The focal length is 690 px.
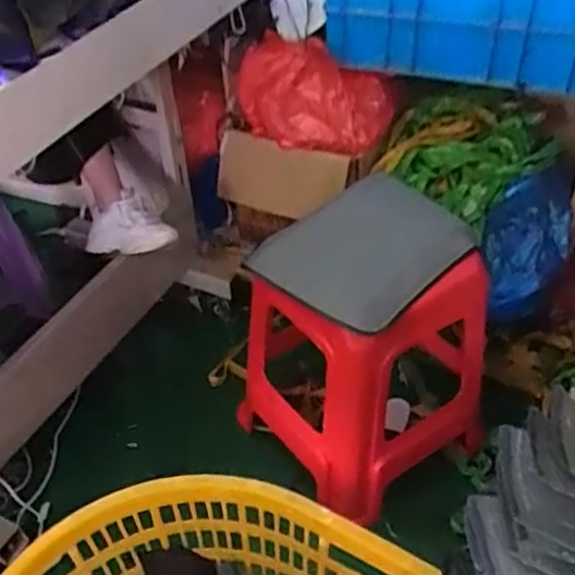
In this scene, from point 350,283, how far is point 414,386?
0.515 m

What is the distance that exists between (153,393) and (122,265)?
36.3cm

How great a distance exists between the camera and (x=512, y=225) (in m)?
1.447

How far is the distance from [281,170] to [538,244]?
0.583 metres

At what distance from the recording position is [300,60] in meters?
1.486

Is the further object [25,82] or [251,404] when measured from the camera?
[251,404]

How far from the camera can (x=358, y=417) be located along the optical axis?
1235mm

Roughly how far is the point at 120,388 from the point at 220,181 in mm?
569

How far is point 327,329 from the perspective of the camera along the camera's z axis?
119.7 cm

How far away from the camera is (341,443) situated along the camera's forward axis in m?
1.280

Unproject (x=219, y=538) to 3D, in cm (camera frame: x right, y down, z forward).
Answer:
(-8.6, 31.7, 84.1)

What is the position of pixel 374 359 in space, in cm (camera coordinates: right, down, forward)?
(14.3, 12.3, 115.6)

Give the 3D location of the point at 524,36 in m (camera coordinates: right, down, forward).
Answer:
(0.387, -0.406, 1.221)

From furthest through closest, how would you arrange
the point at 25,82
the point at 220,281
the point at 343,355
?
the point at 220,281, the point at 343,355, the point at 25,82

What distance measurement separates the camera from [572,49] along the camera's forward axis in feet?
3.931

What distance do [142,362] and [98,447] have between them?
0.272 m

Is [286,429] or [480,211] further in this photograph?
[480,211]

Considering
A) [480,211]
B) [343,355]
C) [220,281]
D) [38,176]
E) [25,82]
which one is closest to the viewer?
[25,82]

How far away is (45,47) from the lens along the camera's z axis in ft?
4.393

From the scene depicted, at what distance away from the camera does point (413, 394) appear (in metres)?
1.665

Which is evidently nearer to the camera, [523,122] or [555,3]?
[555,3]

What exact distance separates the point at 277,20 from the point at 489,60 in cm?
45.7

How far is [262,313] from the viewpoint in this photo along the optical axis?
4.376 ft
